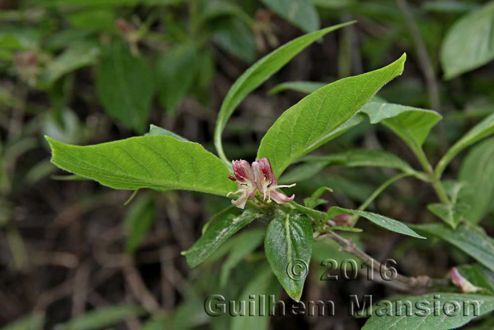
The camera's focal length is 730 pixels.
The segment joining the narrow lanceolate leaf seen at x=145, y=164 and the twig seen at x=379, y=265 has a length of 4 inches.
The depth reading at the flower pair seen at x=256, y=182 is 8 inches.
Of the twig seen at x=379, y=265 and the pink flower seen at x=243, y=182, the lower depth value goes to the pink flower.
